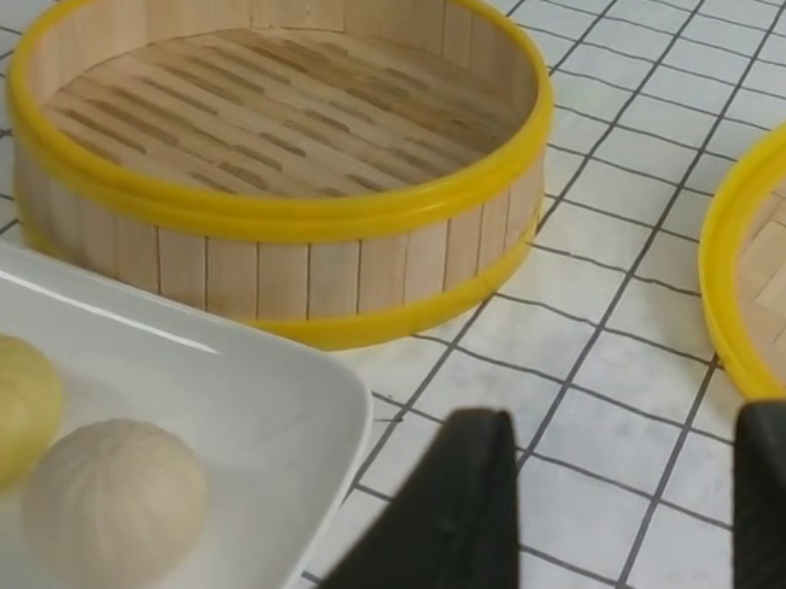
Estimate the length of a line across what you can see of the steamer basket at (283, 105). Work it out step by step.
True span ≈ 21.4 cm
Edge pixels: (7, 88), (541, 195)
Span in the image = √((541 - 7)² + (195 - 88)²) = 545 px
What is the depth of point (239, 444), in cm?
43.6
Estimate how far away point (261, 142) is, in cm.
56.7
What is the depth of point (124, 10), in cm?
60.2
